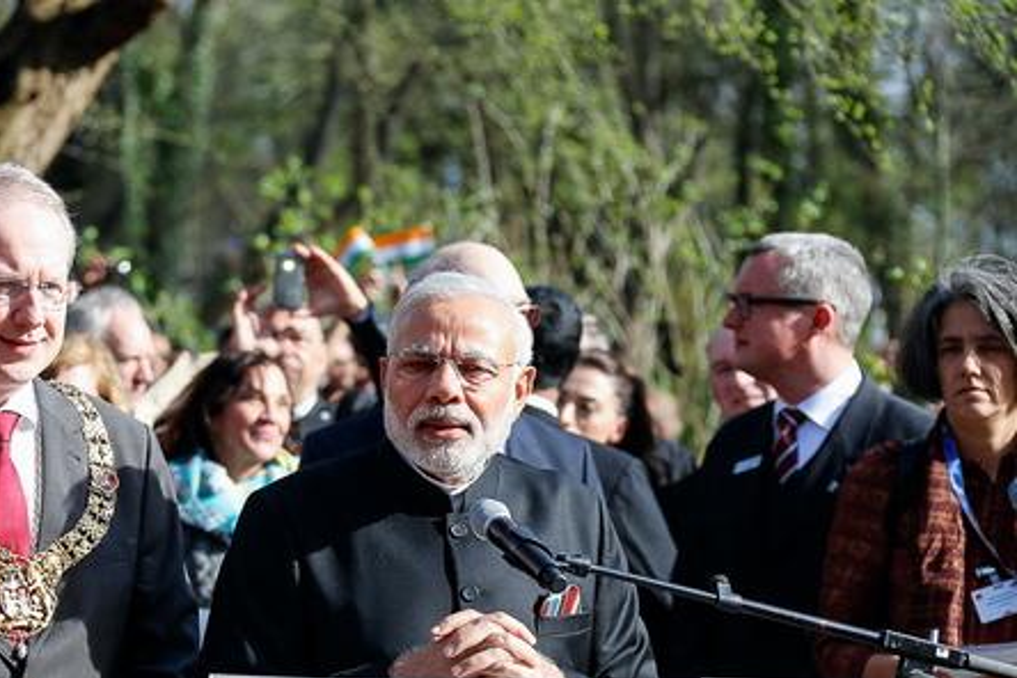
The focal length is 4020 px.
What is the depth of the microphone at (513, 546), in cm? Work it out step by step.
Edges: (475, 503), (564, 589)
Real size across the line of sight ~ 21.4 cm
Apparent size = sqrt((564 - 475)**2 + (589 - 503)**2) = 124 px
Distance from the camera = focal length * real size / apparent size = 4020 * 21.4 / 124 = 693.8 cm
